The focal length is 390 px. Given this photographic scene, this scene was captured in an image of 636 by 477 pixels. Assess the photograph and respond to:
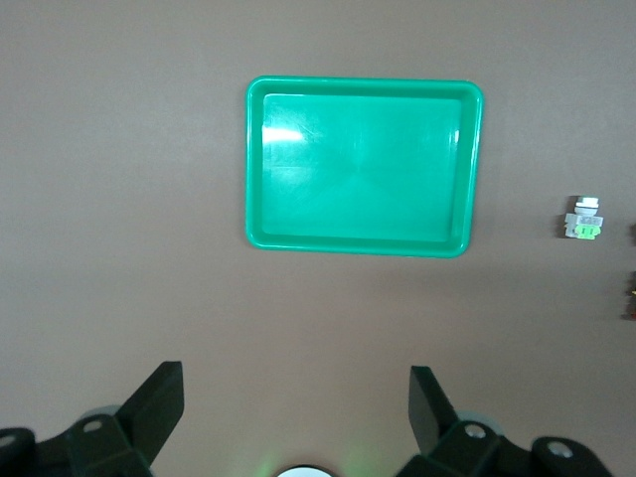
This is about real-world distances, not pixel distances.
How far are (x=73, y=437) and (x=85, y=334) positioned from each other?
2.183 feet

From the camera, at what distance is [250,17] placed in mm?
553

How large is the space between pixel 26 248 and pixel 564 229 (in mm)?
869

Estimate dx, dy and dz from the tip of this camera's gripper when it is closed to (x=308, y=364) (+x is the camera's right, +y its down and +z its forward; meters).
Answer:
(-0.011, 0.143, 0.487)

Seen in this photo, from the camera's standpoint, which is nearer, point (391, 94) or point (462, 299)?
point (391, 94)

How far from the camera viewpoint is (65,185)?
0.61 m

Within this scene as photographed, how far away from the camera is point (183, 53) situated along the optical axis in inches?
22.31

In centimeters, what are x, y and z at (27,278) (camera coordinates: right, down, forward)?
(-49.8, 6.1, 64.6)

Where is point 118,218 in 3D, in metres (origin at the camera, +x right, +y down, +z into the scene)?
(-0.327, -0.040, 0.619)

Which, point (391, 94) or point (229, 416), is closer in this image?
point (391, 94)

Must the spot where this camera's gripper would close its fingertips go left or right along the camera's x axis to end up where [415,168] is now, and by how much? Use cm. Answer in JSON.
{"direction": "right", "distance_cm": 15.3}

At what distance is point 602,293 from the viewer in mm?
605

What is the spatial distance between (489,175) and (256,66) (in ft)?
1.26

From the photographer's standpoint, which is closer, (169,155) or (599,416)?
(169,155)

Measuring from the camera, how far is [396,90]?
0.55 m

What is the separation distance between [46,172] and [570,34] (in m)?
0.81

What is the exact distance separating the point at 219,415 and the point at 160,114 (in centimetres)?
51.5

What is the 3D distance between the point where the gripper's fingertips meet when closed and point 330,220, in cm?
45.0

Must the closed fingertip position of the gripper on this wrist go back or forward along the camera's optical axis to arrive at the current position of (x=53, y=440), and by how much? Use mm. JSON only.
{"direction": "back", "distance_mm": 59}

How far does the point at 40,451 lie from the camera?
10.1 centimetres

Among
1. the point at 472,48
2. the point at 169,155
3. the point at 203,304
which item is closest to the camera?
the point at 472,48

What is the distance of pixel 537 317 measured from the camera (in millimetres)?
617

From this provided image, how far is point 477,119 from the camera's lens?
545 millimetres

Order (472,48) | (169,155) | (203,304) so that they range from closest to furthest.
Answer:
(472,48) < (169,155) < (203,304)

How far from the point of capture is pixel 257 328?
0.64 m

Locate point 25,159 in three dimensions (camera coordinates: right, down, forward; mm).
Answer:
(-471, -133, 608)

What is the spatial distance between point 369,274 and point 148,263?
14.22 inches
